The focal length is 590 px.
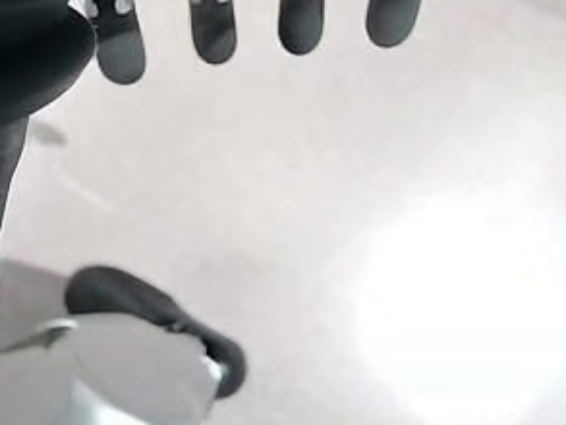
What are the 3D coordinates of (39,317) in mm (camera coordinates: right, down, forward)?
(-236, 101, 587)

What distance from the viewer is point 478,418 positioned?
1.977ft

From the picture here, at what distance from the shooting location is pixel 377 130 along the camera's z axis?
587mm

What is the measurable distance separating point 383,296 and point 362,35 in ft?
0.845

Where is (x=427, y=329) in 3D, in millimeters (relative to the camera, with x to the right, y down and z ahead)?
(139, 110, 598)

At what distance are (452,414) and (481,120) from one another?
0.282 metres

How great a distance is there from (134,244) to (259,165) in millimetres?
145

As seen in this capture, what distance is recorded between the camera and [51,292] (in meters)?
0.587

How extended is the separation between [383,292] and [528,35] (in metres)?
0.293

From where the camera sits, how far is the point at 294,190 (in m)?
0.588

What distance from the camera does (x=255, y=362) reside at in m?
0.594

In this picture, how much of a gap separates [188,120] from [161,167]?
0.175 feet

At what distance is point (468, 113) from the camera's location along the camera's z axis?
1.931 ft

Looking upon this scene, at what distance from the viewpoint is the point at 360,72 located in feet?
1.918

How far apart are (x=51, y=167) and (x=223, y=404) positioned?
0.933 feet

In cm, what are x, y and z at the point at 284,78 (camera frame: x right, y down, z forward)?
(0.2, -13.4, 58.4)

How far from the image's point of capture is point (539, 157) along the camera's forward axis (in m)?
0.594

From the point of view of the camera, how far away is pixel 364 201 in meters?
0.589
